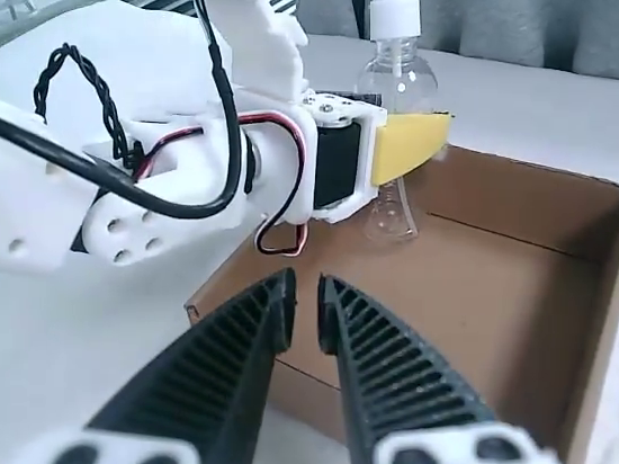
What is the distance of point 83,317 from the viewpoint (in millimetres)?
309

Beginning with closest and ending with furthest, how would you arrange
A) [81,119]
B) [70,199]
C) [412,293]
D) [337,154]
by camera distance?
[70,199] → [337,154] → [412,293] → [81,119]

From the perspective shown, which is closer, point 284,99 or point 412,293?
point 284,99

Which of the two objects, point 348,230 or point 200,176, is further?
point 348,230

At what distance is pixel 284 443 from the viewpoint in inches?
9.30

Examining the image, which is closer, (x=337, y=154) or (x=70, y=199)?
(x=70, y=199)

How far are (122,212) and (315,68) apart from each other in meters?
0.422

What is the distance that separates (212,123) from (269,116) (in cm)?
2.0

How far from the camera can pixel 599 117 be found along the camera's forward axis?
42.2 cm

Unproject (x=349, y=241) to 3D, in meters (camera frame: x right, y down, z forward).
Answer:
(0.026, 0.006, 0.329)

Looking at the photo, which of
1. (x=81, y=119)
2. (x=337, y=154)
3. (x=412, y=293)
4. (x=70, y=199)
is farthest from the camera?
(x=81, y=119)

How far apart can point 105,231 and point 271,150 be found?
2.62 inches

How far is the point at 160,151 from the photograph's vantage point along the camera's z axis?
16.8 centimetres

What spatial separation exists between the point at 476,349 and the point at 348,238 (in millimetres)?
110

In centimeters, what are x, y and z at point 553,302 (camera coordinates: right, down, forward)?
(13.4, 3.9, 27.5)

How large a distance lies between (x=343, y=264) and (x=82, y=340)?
0.514 ft

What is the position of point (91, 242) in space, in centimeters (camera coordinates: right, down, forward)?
(-6.1, 0.3, 14.4)

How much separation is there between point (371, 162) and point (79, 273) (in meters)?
0.229

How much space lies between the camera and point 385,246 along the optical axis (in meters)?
0.323

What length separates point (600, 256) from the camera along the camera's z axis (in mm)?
286

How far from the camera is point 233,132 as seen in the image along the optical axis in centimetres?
16.5

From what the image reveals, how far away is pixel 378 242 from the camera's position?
0.326m

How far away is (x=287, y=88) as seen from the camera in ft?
0.592
